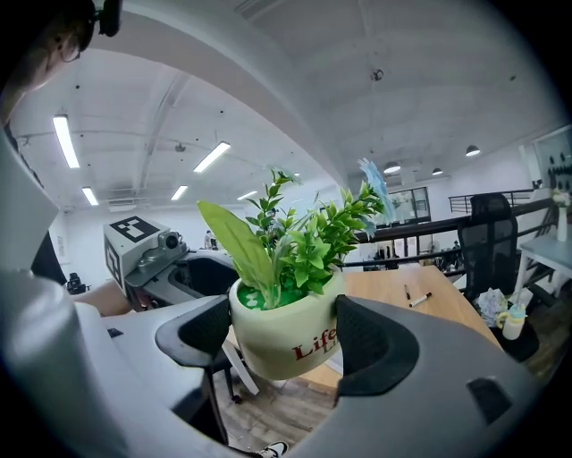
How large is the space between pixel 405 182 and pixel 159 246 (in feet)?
25.066

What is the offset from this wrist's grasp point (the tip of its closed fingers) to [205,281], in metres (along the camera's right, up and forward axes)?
(-0.107, -0.021, 0.069)

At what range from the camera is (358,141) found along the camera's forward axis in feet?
12.486

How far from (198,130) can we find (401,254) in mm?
10450

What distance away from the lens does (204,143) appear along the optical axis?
2872mm

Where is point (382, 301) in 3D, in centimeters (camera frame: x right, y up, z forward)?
(47.2, -33.4, 51.3)

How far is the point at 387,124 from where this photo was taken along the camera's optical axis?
9.243ft

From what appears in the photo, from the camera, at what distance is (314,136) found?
1.521 meters

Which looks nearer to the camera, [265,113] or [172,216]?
[265,113]

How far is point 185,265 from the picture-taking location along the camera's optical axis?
6.27 inches

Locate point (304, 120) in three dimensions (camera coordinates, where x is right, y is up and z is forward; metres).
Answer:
(0.246, 1.279, 1.309)

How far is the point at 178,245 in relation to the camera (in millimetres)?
159

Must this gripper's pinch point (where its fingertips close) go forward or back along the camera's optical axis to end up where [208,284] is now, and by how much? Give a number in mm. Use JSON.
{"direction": "forward", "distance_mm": 71}

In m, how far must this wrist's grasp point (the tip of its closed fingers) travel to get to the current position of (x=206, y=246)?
6.029

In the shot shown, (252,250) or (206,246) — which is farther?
(206,246)

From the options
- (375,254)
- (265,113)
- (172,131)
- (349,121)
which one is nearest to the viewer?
(265,113)

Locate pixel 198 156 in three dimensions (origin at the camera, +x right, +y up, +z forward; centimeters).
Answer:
(-250.4, 218.8, 336.3)

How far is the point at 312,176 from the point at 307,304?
6.050 m

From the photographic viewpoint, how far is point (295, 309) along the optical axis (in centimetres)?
7.4

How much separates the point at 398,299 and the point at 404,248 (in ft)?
28.870

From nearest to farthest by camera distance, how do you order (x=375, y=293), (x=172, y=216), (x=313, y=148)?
1. (x=375, y=293)
2. (x=313, y=148)
3. (x=172, y=216)

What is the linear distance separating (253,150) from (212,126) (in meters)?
1.664

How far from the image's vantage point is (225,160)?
404.2 centimetres

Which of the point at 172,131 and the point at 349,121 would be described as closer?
the point at 172,131

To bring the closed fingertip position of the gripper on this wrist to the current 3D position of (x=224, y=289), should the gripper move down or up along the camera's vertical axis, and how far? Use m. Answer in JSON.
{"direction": "down", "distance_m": 0.034}

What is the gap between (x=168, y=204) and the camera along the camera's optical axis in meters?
4.409

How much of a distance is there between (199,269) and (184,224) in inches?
245.14
